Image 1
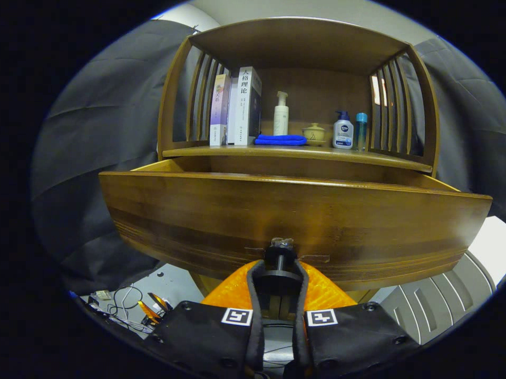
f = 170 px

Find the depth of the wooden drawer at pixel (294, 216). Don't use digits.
Thirteen centimetres.

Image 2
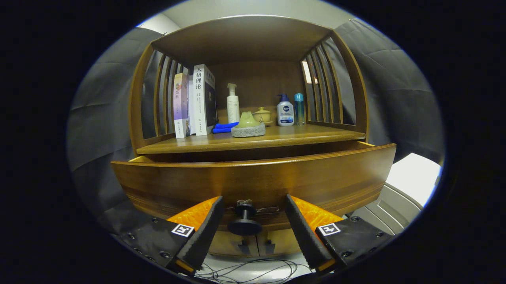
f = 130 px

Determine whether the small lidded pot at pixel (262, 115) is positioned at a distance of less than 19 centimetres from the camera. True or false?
False.

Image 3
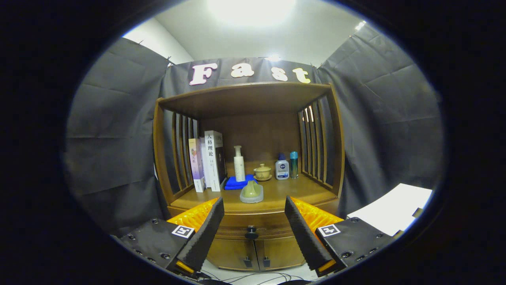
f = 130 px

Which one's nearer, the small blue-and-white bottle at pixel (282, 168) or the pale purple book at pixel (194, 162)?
The pale purple book.

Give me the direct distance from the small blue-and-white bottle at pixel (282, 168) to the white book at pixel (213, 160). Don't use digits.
Thirty centimetres.

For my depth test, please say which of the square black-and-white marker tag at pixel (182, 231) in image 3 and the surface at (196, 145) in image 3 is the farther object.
The surface at (196, 145) in image 3.

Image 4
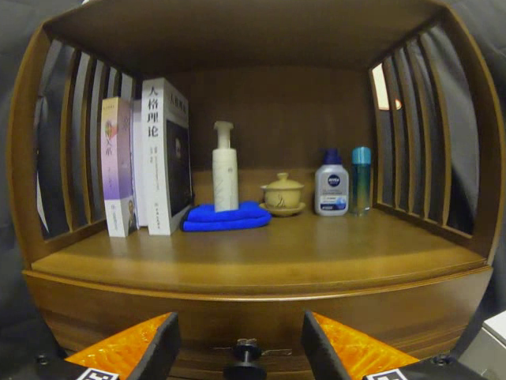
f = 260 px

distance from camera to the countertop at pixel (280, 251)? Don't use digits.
Twenty-eight centimetres.

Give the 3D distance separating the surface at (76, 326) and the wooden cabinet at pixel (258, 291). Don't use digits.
Twenty-one centimetres.

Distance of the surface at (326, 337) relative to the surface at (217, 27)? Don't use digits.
Forty-five centimetres.

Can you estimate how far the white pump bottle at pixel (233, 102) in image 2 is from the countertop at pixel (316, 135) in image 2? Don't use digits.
Thirty-two centimetres.

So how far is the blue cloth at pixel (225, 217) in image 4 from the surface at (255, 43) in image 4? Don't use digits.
Thirty-five centimetres.

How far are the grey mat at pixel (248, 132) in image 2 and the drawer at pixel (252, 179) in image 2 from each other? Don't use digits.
Fourteen centimetres.

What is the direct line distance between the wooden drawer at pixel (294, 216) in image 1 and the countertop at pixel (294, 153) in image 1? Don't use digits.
Fifteen centimetres.

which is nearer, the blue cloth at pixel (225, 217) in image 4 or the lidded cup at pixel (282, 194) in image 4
The blue cloth.

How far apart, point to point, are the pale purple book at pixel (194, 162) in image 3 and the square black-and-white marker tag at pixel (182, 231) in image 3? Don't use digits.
Forty-two centimetres.

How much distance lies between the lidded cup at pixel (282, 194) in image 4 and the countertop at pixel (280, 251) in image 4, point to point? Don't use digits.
Eighteen centimetres.

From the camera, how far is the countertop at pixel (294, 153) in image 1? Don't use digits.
Twenty-five centimetres.

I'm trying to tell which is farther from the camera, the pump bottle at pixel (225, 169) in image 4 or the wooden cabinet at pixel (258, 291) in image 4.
The pump bottle.

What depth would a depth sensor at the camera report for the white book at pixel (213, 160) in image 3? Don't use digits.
Forty-six centimetres.

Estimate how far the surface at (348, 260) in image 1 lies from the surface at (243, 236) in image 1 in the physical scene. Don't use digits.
Ten centimetres.

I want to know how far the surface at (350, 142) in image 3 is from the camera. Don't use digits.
Eighty-five centimetres.

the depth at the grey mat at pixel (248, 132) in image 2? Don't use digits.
Twenty-five centimetres.

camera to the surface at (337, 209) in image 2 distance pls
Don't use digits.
Fifteen centimetres.

